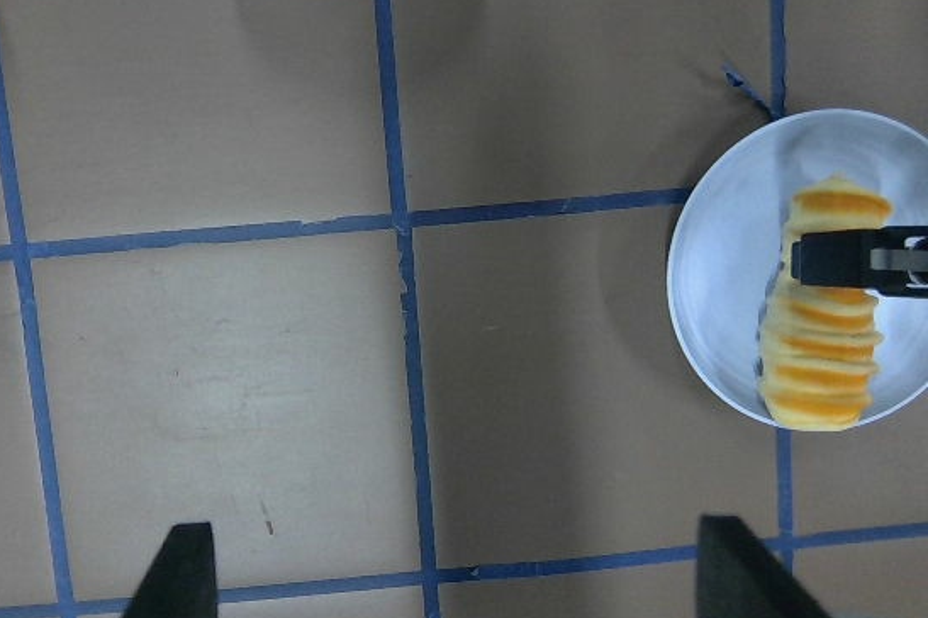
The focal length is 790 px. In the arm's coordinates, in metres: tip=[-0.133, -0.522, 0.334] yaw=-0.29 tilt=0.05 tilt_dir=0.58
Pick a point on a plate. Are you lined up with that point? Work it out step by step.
Plate: at (715, 282)
Going straight down, the gripper lands at: (395, 303)
Gap right in the image ≈ 0.205 m
Gap up in the image ≈ 0.009 m
Image right, in the arm's axes = (cos(yaw), sin(yaw)) = (cos(-0.29), sin(-0.29)) = (0.958, -0.286)
Image up, in the arm's axes = (-sin(yaw), cos(yaw)) = (0.286, 0.958)
Move = gap right · image right + gap up · image up = 0.205 · (0.958, -0.286) + 0.009 · (0.286, 0.958) = (0.199, -0.050) m
Target = tip + move = (-0.133, -0.522) + (0.199, -0.050) = (0.066, -0.572) m
Length of the move = √(0.199² + (-0.050)²) = 0.205 m
Lined up (within 0.02 m)? 0.205 ≥ 0.02, so no
